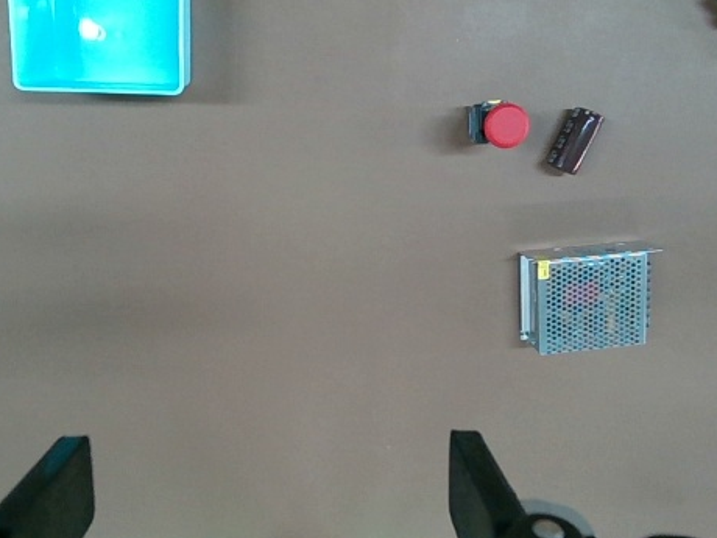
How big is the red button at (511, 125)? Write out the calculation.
Physical size ~ 3.9 cm
Edge pixels: (483, 125), (529, 125)
Size in the image = 529 - 483 = 46 px
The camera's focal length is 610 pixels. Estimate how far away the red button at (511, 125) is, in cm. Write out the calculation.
Distance from the camera = focal length * physical size / size in the image = 610 * 3.9 / 46 = 51.7 cm
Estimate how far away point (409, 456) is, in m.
0.66
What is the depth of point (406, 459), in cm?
66.2
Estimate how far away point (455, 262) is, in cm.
61.8
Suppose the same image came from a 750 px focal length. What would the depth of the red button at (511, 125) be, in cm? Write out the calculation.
Distance from the camera = focal length * physical size / size in the image = 750 * 3.9 / 46 = 63.6 cm
